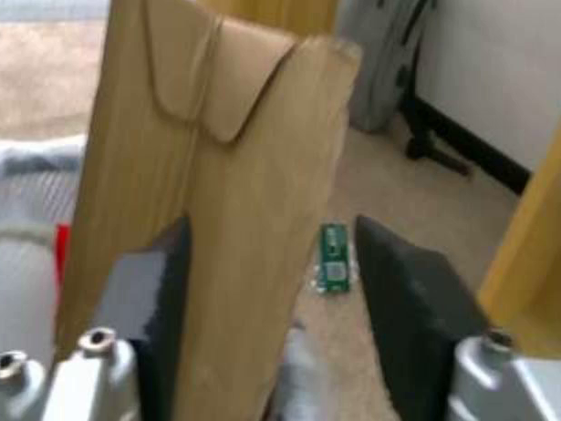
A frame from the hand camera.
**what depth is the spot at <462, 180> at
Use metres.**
Roughly 1.06 metres.

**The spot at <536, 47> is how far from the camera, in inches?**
Roughly 41 inches.

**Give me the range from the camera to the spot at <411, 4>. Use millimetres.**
Roughly 1096 millimetres.

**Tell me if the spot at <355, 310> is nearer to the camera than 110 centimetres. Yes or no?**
Yes.

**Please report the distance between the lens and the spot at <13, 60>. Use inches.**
Roughly 41 inches.

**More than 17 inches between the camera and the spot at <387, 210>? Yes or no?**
Yes.

